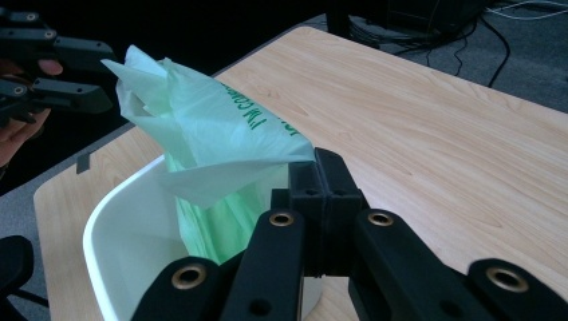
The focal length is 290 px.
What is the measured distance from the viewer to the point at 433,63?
1415 mm

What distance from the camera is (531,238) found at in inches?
10.59

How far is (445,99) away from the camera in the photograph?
1.326 feet

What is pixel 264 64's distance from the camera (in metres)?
0.57

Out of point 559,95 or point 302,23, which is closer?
point 559,95

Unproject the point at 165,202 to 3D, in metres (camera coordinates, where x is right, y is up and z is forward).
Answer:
(-0.093, -0.033, 0.229)

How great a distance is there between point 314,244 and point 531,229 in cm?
30.0

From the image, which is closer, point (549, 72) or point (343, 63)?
point (343, 63)

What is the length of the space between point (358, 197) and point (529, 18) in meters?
2.01

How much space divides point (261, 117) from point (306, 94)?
14.38 inches

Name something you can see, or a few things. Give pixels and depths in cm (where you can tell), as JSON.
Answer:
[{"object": "film", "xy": [221, 143]}, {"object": "bin", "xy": [126, 232], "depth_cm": 20.9}]

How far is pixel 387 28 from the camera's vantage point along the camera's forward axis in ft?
5.27

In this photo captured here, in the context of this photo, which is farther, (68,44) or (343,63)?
(343,63)

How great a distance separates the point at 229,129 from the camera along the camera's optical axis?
125mm

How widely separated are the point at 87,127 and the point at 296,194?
4.756 ft

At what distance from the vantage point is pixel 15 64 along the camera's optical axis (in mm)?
223

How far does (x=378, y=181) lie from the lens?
344mm

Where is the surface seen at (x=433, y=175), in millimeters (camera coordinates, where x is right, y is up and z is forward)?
(173, -17, 333)
